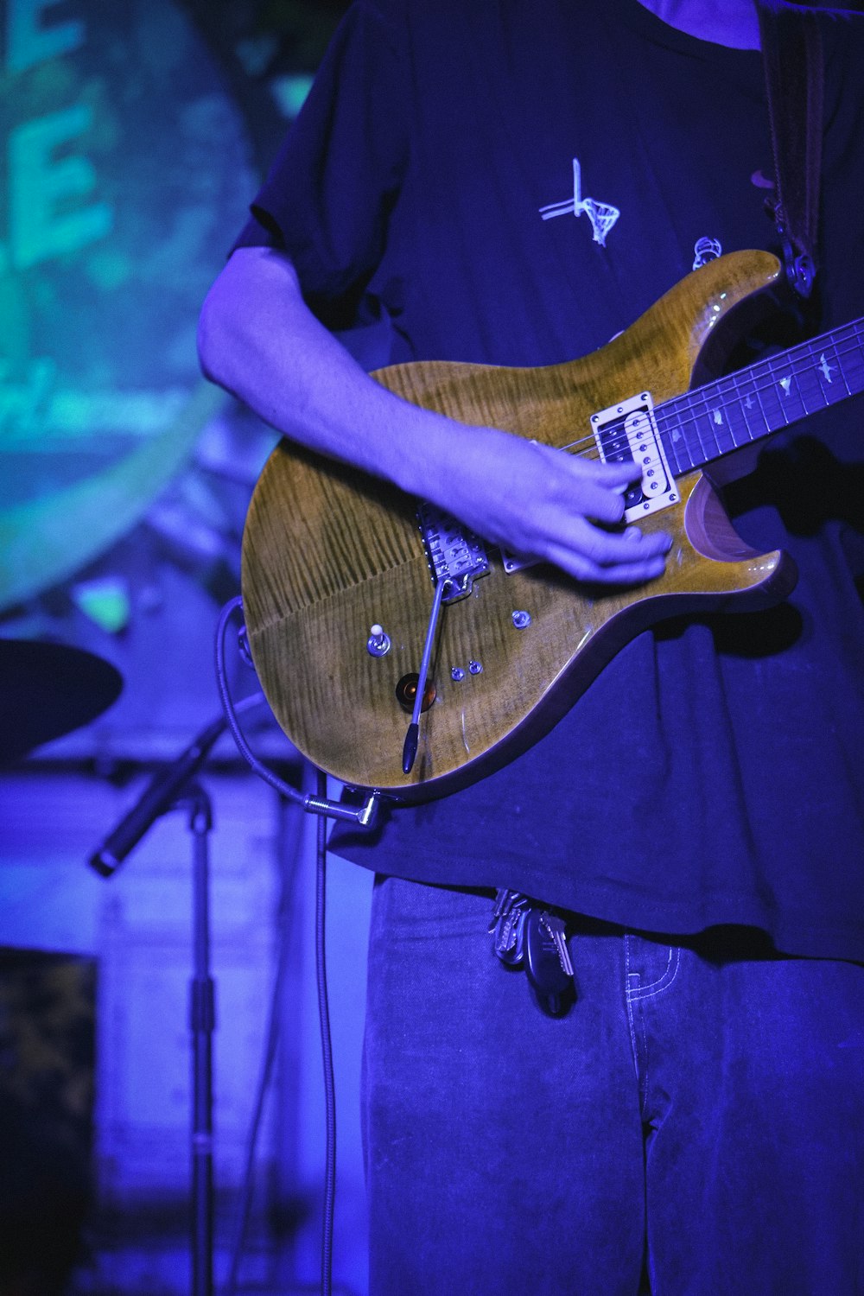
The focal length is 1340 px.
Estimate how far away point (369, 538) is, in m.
0.91
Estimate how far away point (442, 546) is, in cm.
89.6
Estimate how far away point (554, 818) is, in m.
0.80
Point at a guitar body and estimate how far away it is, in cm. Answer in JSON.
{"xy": [383, 568], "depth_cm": 90.5}
